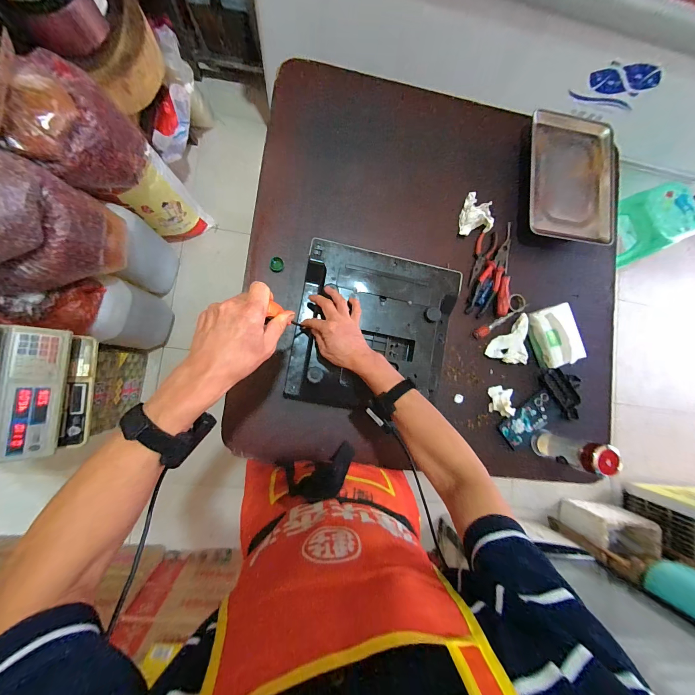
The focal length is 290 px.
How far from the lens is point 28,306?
2.596 feet

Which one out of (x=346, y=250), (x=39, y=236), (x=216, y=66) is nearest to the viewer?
(x=346, y=250)

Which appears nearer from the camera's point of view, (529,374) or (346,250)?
(346,250)

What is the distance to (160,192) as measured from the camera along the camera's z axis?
3.442 ft

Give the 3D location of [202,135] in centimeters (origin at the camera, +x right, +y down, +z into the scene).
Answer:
(-68.0, -99.2, 136.9)

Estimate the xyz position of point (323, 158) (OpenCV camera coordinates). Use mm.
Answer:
(-57, -454, 704)

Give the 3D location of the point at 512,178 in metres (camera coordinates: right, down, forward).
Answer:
(0.429, -0.439, 0.760)

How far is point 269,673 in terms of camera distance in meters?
0.217

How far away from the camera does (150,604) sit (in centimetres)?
101.3

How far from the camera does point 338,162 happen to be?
2.334ft

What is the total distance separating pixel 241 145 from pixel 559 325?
149.7 centimetres

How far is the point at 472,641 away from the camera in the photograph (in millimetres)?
221

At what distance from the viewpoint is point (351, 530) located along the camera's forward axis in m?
0.370

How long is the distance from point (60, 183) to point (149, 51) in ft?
1.874

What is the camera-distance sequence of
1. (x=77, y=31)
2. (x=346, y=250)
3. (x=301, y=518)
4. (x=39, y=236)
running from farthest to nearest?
(x=77, y=31)
(x=39, y=236)
(x=346, y=250)
(x=301, y=518)

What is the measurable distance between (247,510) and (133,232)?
1.015 m

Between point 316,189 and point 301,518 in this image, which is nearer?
point 301,518

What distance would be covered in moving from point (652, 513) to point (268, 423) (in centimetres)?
214.9

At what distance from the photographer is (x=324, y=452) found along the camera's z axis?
0.670 m

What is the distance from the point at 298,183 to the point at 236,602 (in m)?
0.764

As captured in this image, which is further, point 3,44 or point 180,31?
point 180,31

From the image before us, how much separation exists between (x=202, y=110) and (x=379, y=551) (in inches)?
68.43

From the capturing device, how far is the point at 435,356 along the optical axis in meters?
0.637
